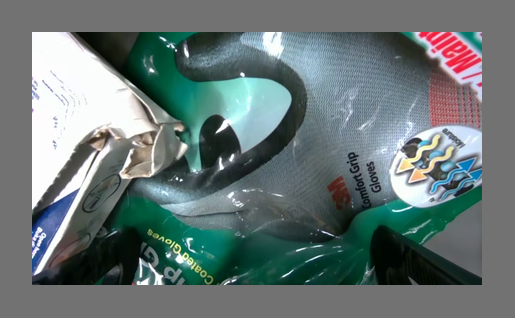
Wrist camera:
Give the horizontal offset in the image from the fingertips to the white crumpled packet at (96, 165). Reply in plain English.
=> Roughly 5.1 centimetres to the left.
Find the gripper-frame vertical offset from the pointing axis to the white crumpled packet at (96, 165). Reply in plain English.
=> That's 3.8 centimetres up, gripper frame.
